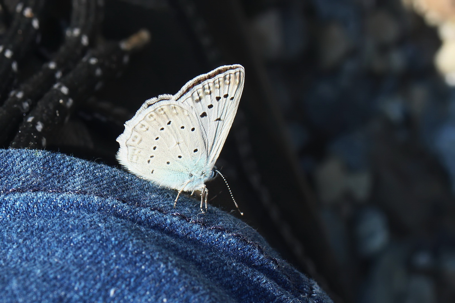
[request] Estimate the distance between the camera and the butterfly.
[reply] Approx. 8.9 cm
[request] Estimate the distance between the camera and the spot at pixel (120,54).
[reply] Approx. 10.0 cm
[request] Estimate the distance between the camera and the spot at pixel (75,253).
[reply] Approx. 6.7 cm
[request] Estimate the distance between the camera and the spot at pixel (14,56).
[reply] Approx. 8.8 cm
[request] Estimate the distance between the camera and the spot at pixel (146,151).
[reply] Approx. 8.8 cm
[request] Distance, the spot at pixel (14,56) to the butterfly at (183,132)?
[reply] Approx. 3.0 cm
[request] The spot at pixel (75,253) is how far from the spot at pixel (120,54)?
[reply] Approx. 4.5 cm
